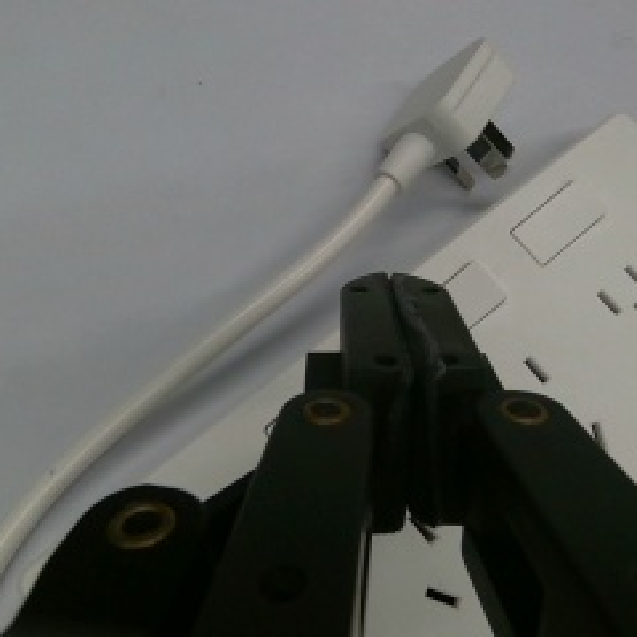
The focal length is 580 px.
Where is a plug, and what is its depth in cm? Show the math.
Location: (449, 107)
Edge pixels: (441, 162), (490, 47)
Apparent size = sqrt((490 - 441)**2 + (162 - 47)**2) = 125 px
Actual size ~ 3.7 cm
Depth = focal length * actual size / apparent size = 580 * 3.7 / 125 = 17.2 cm
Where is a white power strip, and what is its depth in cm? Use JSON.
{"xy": [633, 311], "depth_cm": 16.3}
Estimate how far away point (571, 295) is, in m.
0.162
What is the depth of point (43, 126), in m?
0.185
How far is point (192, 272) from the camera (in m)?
0.177
